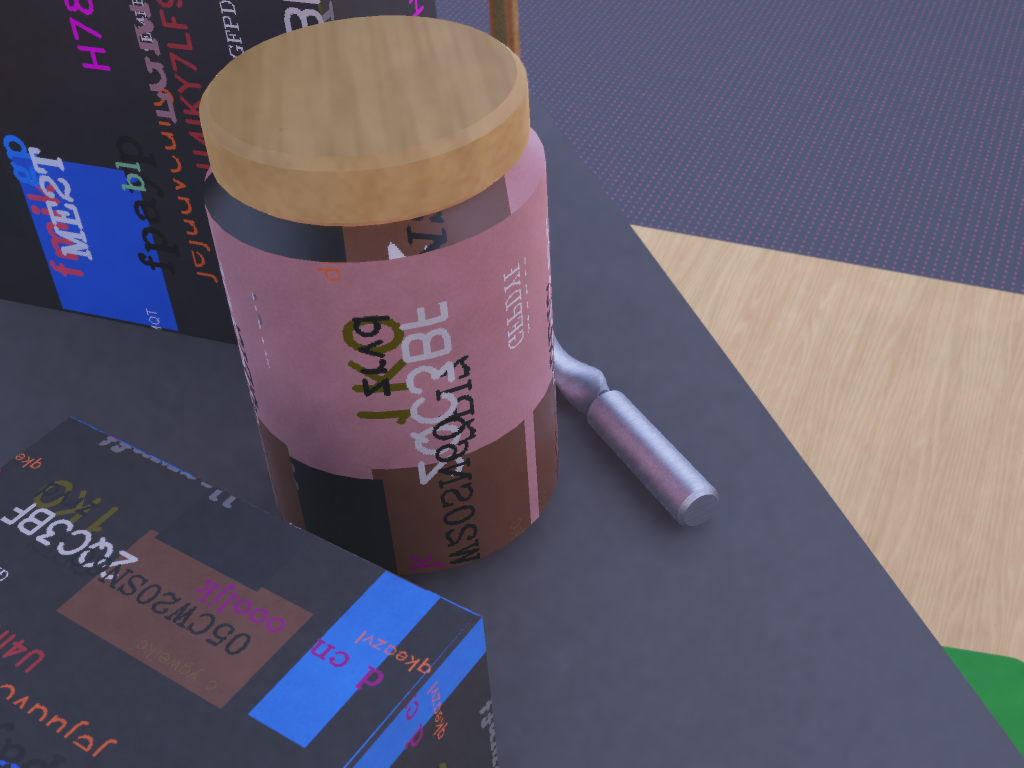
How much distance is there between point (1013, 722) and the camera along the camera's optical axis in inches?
23.94

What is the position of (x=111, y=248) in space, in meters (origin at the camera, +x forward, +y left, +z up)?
(0.374, 0.116, 0.039)

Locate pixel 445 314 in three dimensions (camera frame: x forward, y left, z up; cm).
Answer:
(25.6, 1.3, 1.4)

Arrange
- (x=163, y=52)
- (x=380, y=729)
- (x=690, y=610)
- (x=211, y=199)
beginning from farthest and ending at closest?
(x=163, y=52)
(x=690, y=610)
(x=211, y=199)
(x=380, y=729)

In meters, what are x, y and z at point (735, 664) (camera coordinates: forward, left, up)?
(0.282, -0.049, -0.061)

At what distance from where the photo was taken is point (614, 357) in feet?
1.206

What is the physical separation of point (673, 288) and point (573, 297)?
3.1cm

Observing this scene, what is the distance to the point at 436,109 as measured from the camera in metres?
0.248

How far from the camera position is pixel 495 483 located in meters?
0.291

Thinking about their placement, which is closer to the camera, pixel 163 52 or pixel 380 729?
pixel 380 729

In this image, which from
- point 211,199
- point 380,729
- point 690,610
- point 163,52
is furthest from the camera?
point 163,52

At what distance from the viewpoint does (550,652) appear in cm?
28.7

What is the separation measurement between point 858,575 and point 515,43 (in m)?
0.293

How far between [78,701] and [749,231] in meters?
1.919

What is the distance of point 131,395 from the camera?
36.6 centimetres

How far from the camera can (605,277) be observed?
15.70 inches

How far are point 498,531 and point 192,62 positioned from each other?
0.140m

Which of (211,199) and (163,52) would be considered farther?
(163,52)

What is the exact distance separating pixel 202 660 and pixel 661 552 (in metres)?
0.130

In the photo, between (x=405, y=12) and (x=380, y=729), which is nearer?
(x=380, y=729)

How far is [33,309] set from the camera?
1.320ft

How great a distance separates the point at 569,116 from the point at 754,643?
7.116 feet

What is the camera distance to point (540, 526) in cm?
31.7
